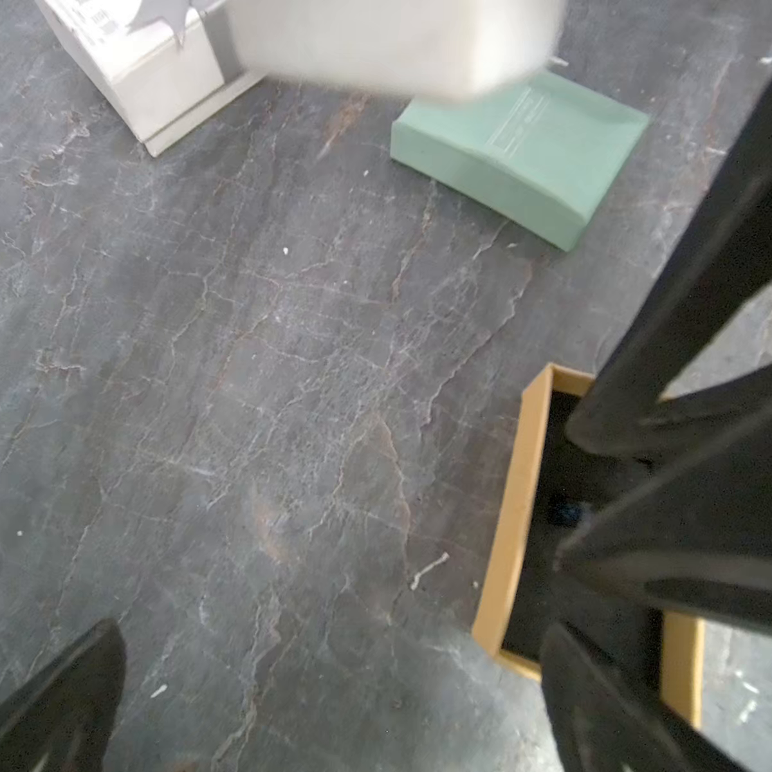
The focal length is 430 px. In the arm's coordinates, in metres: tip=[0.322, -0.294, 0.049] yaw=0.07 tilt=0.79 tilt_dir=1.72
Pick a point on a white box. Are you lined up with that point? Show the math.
White box: pixel (155, 86)
Where the gripper would land if lowered vertically: (347, 605)
Gap right in the picture: about -0.073 m
Gap up in the picture: about 0.178 m
Picture right, in the arm's axes = (cos(yaw), sin(yaw)) = (cos(0.07), sin(0.07)) = (0.998, 0.070)
Picture up, in the arm's axes = (-sin(yaw), cos(yaw)) = (-0.070, 0.998)
Move = gap right * picture right + gap up * picture up = -0.073 * (0.998, 0.070) + 0.178 * (-0.070, 0.998) = (-0.085, 0.173) m
New position = tip + move = (0.322, -0.294) + (-0.085, 0.173) = (0.237, -0.121) m
Distance to move = sqrt((-0.085)^2 + 0.173^2) = 0.193 m
Lined up (within 0.02 m)? 0.193 >= 0.02, so no
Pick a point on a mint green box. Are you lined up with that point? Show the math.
Mint green box: pixel (523, 154)
Where the gripper would land if lowered vertically: (347, 605)
Gap right in the picture: about 0.066 m
Gap up in the picture: about 0.143 m
Picture right, in the arm's axes = (cos(yaw), sin(yaw)) = (cos(0.07), sin(0.07)) = (0.998, 0.070)
Picture up, in the arm's axes = (-sin(yaw), cos(yaw)) = (-0.070, 0.998)
Move = gap right * picture right + gap up * picture up = 0.066 * (0.998, 0.070) + 0.143 * (-0.070, 0.998) = (0.056, 0.147) m
New position = tip + move = (0.322, -0.294) + (0.056, 0.147) = (0.378, -0.147) m
Distance to move = sqrt(0.056^2 + 0.147^2) = 0.157 m
Lined up (within 0.02 m)? 0.157 >= 0.02, so no
